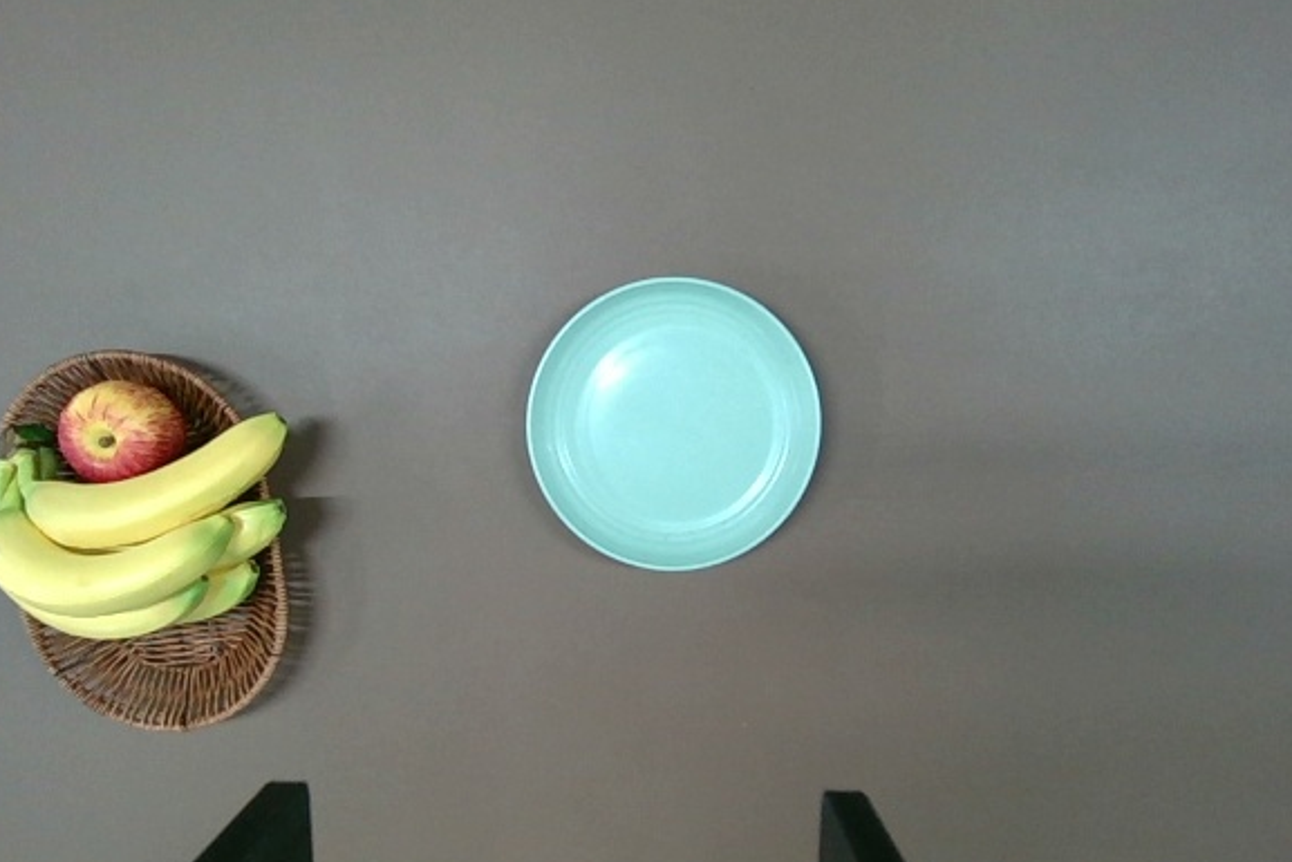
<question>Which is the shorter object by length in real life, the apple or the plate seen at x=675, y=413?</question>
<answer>apple</answer>
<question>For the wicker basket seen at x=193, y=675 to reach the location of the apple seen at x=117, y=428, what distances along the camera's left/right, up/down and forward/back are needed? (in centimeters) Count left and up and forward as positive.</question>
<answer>[0.5, 18.0, -9.3]</answer>
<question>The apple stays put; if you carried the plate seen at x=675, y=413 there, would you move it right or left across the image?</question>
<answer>left</answer>
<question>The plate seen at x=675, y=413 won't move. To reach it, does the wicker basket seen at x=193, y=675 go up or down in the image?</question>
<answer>up</answer>
